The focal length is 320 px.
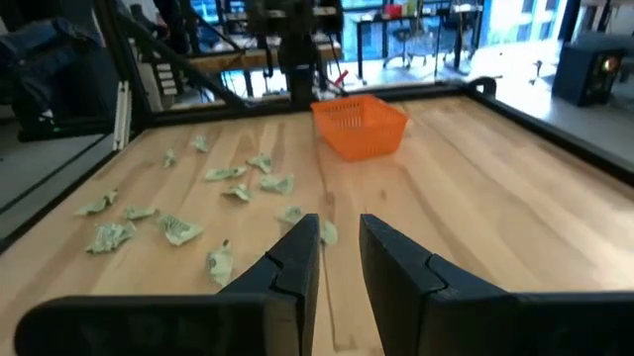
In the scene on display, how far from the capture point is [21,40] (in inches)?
22.54

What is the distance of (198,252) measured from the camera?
0.337 metres

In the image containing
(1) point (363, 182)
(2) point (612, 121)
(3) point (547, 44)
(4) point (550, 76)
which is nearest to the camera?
(1) point (363, 182)

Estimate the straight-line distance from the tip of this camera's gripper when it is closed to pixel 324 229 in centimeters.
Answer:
24.2

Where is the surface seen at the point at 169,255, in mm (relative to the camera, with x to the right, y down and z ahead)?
(-151, 82, 336)

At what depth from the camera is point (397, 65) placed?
3.896 meters

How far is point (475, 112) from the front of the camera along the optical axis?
62.8 cm

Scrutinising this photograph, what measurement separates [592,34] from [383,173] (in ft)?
12.264

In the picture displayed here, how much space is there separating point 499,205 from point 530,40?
4.487 metres

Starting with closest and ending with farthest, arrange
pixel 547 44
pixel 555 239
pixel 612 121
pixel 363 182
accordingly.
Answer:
pixel 555 239
pixel 363 182
pixel 612 121
pixel 547 44

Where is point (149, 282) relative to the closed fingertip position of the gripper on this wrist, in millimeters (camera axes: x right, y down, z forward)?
(-167, 81, 195)

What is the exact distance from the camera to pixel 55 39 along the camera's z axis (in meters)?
0.611

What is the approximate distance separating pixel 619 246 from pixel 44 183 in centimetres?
300.6

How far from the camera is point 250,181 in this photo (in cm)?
46.4

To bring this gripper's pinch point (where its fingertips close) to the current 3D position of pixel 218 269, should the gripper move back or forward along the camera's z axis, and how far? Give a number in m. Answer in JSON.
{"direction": "forward", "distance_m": 0.184}

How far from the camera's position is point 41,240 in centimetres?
37.7

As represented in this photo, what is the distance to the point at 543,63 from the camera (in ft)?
11.461

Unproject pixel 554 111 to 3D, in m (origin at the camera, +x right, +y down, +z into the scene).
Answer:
(2.045, -0.563, 2.740)

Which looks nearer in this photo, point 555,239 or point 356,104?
point 555,239

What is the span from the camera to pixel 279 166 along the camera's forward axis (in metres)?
0.498

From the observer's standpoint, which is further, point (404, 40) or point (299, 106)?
point (404, 40)

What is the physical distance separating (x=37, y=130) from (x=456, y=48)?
4025 mm

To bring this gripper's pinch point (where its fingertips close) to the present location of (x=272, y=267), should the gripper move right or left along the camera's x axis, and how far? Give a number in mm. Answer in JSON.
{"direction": "left", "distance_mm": 20}

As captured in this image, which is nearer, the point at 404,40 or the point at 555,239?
the point at 555,239

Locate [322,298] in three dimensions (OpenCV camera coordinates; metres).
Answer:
(0.006, 0.102, 0.271)

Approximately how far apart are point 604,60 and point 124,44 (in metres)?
3.499

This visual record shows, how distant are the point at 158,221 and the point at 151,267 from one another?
85 mm
